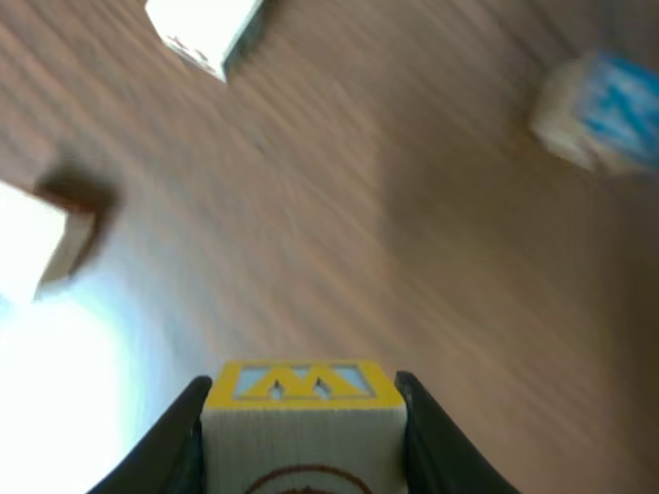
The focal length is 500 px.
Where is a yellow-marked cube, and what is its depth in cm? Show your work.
Pixel: (304, 419)
Edge pixels: (204, 438), (402, 435)
Apparent size = √((402 − 204)² + (438 − 435)²) = 198 px
Actual size ≈ 3.0 cm
Depth = focal length × actual size ÷ apparent size = 500 × 3.0 ÷ 198 = 7.6 cm
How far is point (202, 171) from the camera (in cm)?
20.6
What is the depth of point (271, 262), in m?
0.211
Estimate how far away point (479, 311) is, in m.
0.219
